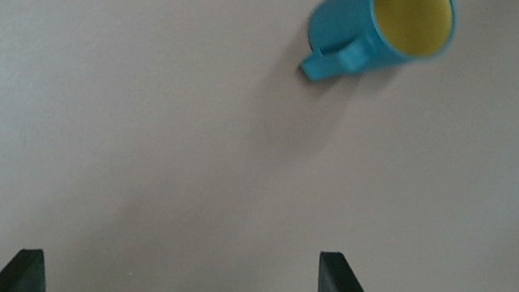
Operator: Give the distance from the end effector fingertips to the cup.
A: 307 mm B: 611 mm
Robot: A
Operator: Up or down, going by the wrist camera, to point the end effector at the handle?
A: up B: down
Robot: A
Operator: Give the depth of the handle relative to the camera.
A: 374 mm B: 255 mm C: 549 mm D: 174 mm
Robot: A
